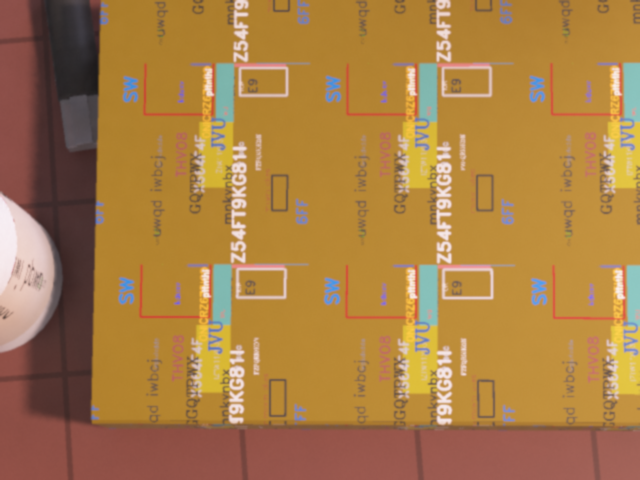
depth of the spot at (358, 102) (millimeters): 537
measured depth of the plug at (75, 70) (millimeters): 563
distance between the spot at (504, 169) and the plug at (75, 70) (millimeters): 133
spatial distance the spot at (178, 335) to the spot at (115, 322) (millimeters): 18
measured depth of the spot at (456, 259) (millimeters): 529
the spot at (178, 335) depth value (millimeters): 529
